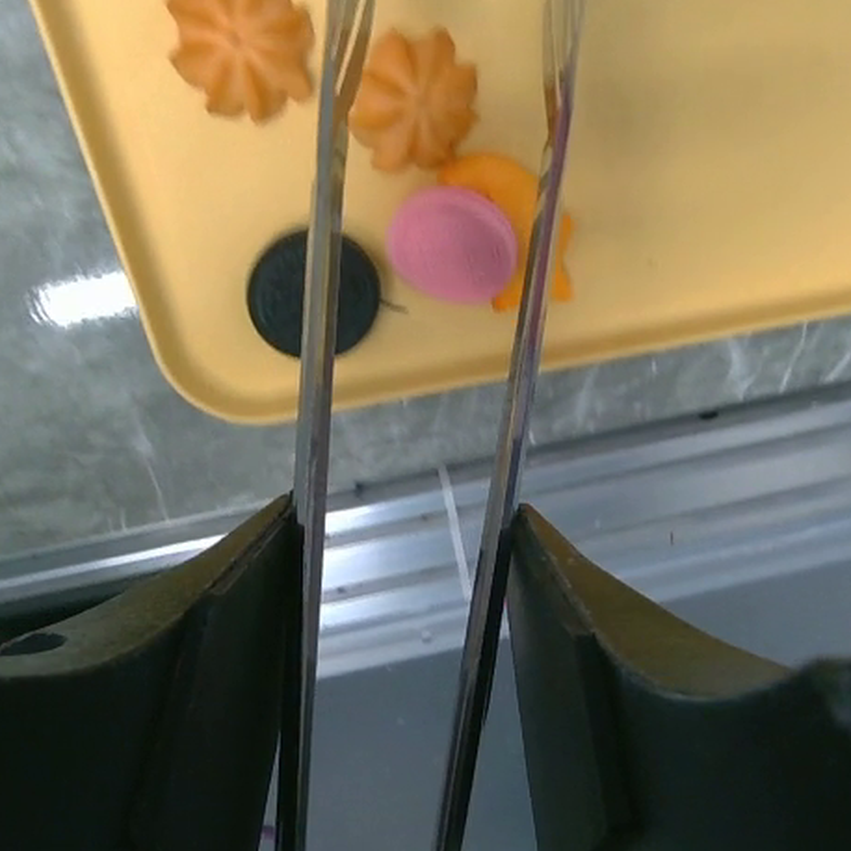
Which is horizontally closer to the image's right edge, the pink round cookie located at <450, 242> or the black round cookie located at <277, 275>?
The pink round cookie.
To set a cup down as far from the yellow tray located at <785, 136> as possible, which side of the image should it go on, right or left?
Left.
A hand reaching in from which edge of the photo is more likely to knock the yellow tray located at <785, 136>, right or left?
Right.
If the black round cookie located at <277, 275> were pushed directly away from the pink round cookie located at <450, 242>, would it move to the right or left in the image?
Left.
